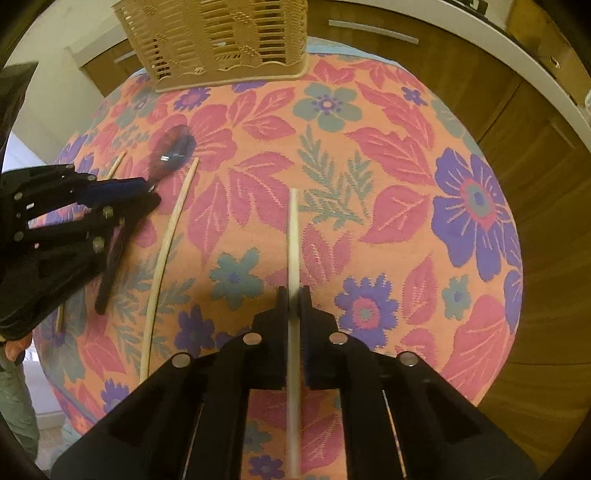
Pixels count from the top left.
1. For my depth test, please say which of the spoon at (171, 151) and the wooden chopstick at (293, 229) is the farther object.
spoon
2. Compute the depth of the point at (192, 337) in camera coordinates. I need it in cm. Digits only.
12.2
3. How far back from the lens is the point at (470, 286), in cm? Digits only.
12.3
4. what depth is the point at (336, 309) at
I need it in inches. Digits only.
4.9
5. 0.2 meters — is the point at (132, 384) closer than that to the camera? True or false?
true
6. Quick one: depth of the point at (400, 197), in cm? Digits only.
14.4
